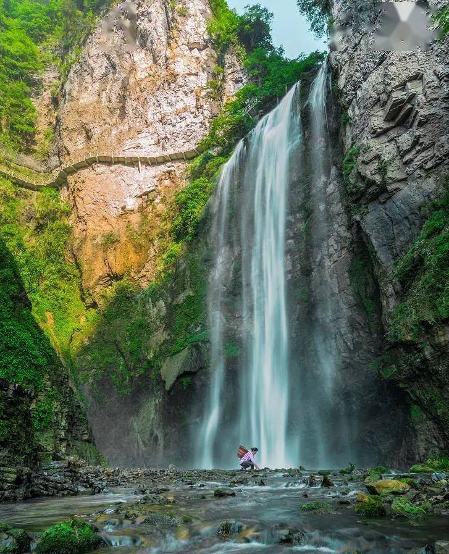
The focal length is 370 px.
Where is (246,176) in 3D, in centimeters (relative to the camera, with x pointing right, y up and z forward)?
(125, 579, 2138)

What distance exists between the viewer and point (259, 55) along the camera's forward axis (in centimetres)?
3058

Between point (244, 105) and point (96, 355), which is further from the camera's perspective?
point (244, 105)

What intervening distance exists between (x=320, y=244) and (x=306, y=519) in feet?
44.1

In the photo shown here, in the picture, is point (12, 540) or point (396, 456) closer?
point (12, 540)

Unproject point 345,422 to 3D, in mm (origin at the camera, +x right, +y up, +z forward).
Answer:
(4605, -5545, 14062)

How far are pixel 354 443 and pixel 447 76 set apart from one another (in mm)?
13027

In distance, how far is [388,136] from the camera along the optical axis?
13.5 meters

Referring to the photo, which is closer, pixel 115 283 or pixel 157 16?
pixel 115 283

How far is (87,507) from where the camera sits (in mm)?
6152

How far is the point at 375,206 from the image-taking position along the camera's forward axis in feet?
44.1

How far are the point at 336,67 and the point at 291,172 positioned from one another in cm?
512

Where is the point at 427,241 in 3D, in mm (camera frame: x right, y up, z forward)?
(5943, 1051, 10844)

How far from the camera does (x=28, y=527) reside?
450 centimetres

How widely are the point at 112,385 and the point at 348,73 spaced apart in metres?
19.3

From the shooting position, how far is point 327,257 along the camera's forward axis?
53.8 feet

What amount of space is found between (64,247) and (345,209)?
739 inches

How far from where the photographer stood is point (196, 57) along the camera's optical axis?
31438 millimetres

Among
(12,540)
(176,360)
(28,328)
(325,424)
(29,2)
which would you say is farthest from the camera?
(29,2)

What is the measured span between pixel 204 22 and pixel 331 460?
117 feet

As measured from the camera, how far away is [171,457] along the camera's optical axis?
1694 centimetres

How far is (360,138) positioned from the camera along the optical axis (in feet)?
47.9

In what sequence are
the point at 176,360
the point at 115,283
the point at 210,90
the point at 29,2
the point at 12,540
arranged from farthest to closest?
the point at 29,2, the point at 210,90, the point at 115,283, the point at 176,360, the point at 12,540
